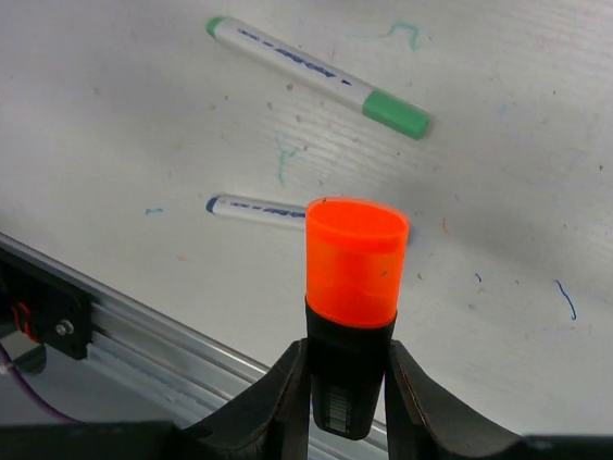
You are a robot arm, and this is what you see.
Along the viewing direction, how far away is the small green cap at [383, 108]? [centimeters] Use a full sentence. The distance from the camera to the small green cap at [383, 108] is 20 centimeters.
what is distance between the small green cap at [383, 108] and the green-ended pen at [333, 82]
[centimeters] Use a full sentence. The real-world distance between the small green cap at [383, 108] and the green-ended pen at [333, 82] is approximately 3 centimeters.
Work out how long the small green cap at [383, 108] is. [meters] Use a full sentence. The estimated length of the small green cap at [383, 108] is 0.03 meters.
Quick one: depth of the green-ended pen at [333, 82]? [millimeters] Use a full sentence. The estimated depth of the green-ended pen at [333, 82] from the camera is 207 millimeters.
